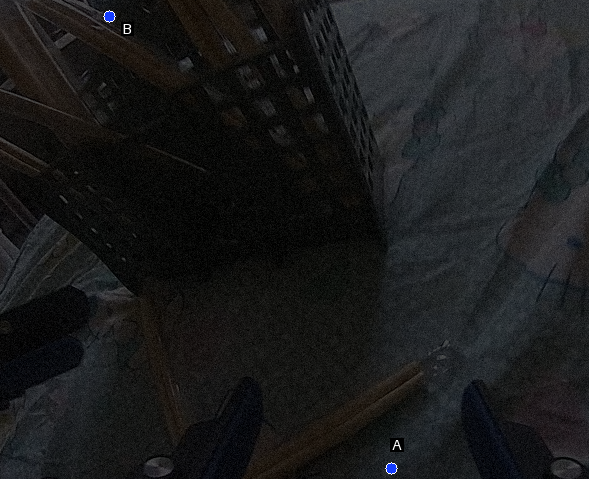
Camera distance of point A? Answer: 119 mm
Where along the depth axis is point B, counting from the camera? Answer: 188 mm
